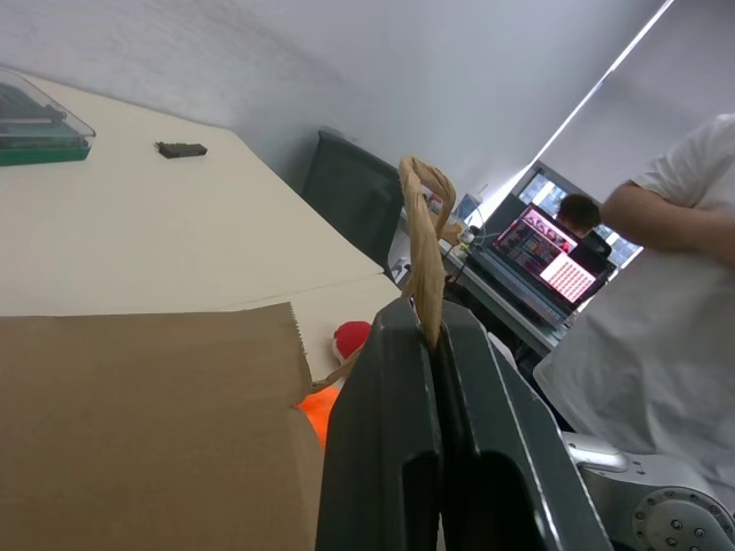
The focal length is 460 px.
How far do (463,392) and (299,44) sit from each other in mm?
999

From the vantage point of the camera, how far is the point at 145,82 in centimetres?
72.6

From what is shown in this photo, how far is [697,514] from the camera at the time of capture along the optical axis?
24.9 cm

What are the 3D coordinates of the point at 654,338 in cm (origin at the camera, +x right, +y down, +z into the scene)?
(49.4, 10.4, 77.2)

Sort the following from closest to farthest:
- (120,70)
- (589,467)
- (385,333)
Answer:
(385,333), (589,467), (120,70)

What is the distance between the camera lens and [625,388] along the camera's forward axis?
0.79 m

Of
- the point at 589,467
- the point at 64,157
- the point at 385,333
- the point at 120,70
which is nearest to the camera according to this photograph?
the point at 385,333

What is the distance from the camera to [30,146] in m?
0.41

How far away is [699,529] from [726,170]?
742mm

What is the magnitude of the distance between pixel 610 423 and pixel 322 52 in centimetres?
93.6

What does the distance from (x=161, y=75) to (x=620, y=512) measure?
83.4 cm

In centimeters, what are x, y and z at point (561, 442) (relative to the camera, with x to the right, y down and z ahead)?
(2.6, 2.2, 6.1)

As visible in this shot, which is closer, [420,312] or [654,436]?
[420,312]

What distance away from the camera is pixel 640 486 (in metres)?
0.26

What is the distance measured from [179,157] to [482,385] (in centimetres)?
62.1

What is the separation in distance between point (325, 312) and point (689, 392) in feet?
2.10

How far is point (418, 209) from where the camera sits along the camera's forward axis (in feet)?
0.26

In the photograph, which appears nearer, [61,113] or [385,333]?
[385,333]

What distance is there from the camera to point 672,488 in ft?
0.84

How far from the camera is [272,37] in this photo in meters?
0.86

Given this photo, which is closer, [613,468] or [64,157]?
[613,468]

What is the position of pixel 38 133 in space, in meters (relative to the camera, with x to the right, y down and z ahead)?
(-0.308, -0.136, 0.420)

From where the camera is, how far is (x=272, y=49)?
2.891 ft
